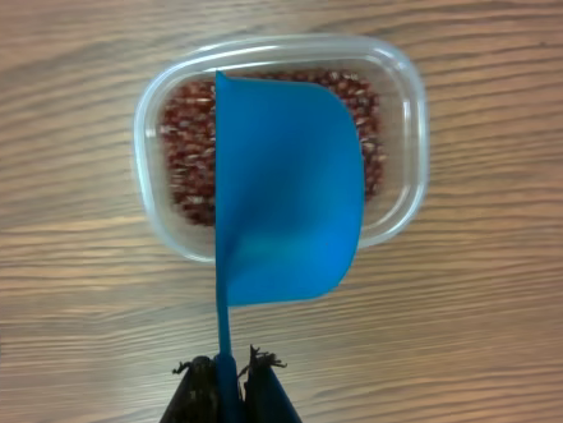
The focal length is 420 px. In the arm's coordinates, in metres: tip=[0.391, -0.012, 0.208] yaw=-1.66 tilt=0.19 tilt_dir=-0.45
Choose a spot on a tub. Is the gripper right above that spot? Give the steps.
Tub: at (414, 115)
Going straight down, the gripper lands at: (224, 202)
Error right in the picture ~ 0.103 m
Error up in the picture ~ 0.061 m
Picture right, in the arm's axes = (cos(yaw), sin(yaw)) = (cos(-1.66), sin(-1.66)) = (-0.089, -0.996)
Picture up, in the arm's axes = (-sin(yaw), cos(yaw)) = (0.996, -0.089)
Move = error right * picture right + error up * picture up = 0.103 * (-0.089, -0.996) + 0.061 * (0.996, -0.089) = (0.052, -0.108) m
Target = tip + move = (0.391, -0.012) + (0.052, -0.108) = (0.443, -0.120) m
Length of the move = sqrt(0.052**2 + (-0.108)**2) = 0.120 m
Lined up (within 0.02 m)? 0.120 >= 0.02, so no
